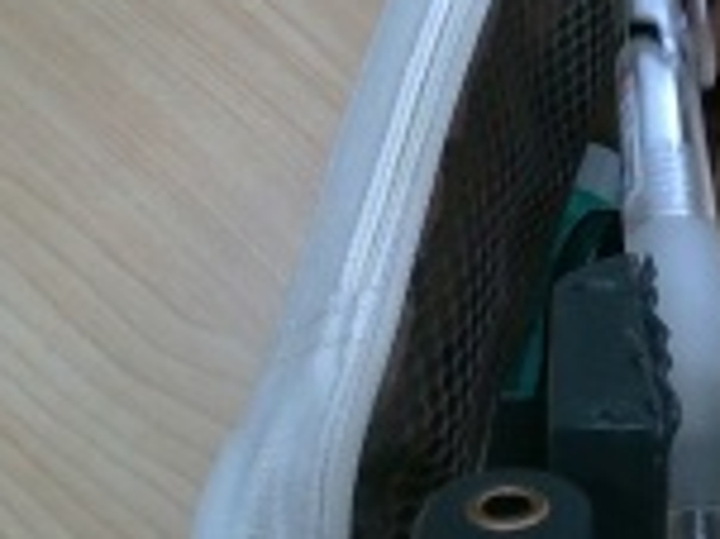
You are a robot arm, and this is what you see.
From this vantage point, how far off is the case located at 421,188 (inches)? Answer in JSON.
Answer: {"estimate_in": 5.9}
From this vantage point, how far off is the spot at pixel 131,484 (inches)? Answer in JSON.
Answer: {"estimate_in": 10.3}
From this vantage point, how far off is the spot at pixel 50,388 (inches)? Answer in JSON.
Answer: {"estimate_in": 10.9}
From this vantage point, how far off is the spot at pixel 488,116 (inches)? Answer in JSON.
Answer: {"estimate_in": 7.4}
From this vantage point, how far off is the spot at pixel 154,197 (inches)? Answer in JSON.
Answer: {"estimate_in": 11.8}
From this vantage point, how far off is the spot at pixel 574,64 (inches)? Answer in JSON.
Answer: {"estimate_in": 8.7}
